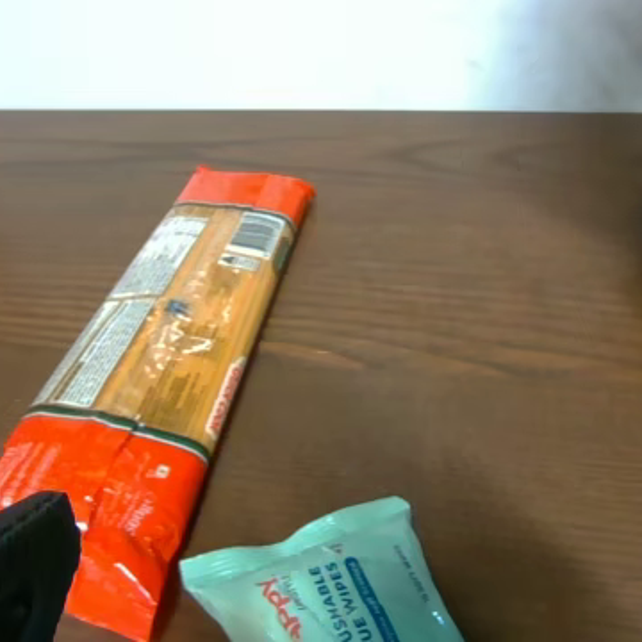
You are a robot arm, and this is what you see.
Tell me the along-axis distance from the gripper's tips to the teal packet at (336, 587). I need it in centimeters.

About 5.4 cm along the axis.

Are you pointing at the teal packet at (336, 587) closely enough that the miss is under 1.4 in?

No.

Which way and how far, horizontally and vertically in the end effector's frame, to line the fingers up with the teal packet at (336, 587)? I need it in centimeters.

It's 0.3 cm left and 8.0 cm down in the gripper's frame.

